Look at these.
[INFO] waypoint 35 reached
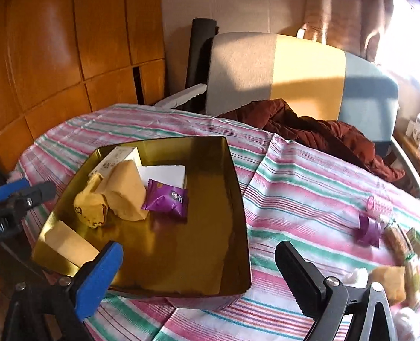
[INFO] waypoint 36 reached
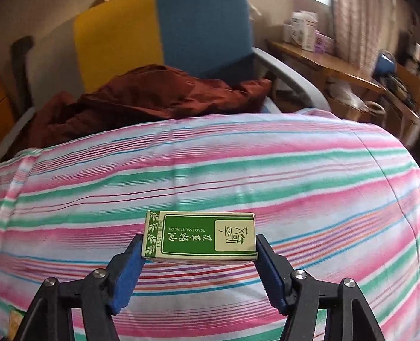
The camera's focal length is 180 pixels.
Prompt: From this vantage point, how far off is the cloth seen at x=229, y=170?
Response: 207 mm

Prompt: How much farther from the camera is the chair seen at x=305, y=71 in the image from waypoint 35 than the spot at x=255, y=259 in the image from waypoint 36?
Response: 647 mm

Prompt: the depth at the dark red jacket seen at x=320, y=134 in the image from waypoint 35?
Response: 498 mm

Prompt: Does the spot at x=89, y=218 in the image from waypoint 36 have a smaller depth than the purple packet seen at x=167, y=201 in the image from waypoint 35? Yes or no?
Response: yes

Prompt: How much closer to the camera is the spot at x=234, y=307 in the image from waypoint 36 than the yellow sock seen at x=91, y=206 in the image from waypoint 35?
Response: 105 mm

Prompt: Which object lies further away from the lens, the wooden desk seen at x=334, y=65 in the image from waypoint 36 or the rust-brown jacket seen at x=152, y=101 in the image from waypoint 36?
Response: the wooden desk

